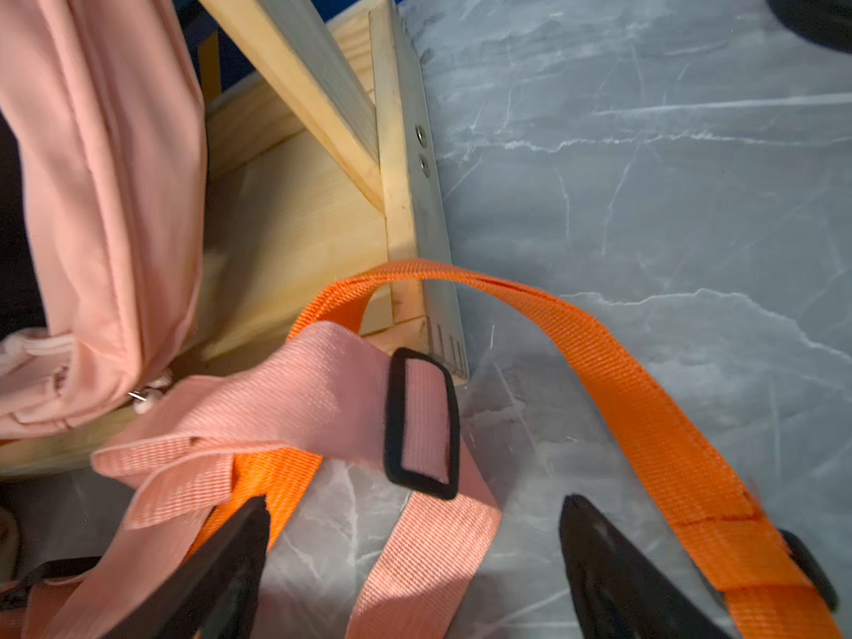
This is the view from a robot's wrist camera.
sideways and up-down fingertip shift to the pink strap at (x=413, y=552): 2 mm left and 72 mm down
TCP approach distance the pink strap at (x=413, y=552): 35 mm
